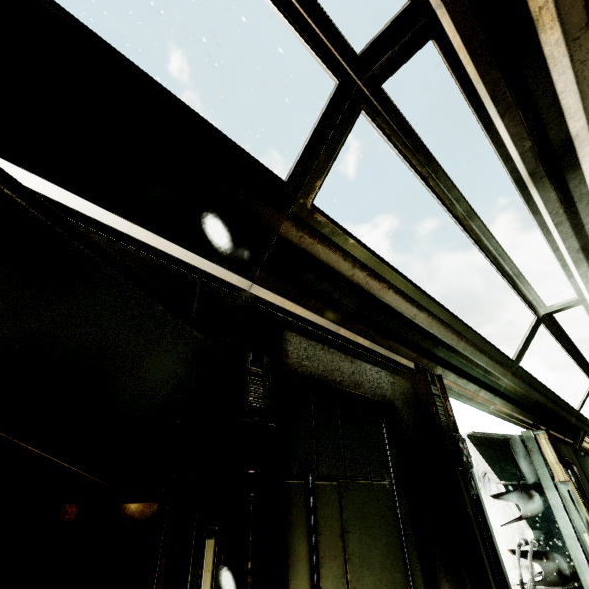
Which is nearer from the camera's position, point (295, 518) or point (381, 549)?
point (295, 518)

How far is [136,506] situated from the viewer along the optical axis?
99 centimetres

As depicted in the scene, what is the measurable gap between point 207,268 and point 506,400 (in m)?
4.13

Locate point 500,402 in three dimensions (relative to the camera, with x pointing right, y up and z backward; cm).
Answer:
(248, -129, -389)

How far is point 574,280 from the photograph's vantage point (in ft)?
10.6

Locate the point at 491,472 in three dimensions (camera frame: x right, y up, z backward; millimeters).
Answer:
(2968, -2671, -4895)

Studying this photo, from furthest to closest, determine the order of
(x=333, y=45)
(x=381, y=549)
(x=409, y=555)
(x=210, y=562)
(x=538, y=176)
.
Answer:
(x=538, y=176) > (x=409, y=555) > (x=381, y=549) > (x=333, y=45) > (x=210, y=562)

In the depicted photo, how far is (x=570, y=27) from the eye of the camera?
1489 millimetres

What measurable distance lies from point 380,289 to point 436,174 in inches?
33.6

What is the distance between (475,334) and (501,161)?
1.66 meters

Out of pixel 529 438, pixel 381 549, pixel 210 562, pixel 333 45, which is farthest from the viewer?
pixel 529 438

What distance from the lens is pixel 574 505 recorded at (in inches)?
165

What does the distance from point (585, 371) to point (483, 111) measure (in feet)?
18.7

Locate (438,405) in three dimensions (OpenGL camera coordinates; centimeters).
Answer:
(112, -86, -251)

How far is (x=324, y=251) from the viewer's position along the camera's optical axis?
6.13 feet

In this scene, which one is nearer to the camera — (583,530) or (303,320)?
(303,320)

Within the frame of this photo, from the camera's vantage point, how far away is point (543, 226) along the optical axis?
102 inches

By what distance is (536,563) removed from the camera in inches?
169

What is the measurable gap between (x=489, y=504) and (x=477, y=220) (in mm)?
17711

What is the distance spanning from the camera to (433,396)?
2.44 meters

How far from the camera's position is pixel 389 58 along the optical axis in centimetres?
157

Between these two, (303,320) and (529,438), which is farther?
(529,438)

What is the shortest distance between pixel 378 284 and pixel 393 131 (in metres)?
0.95
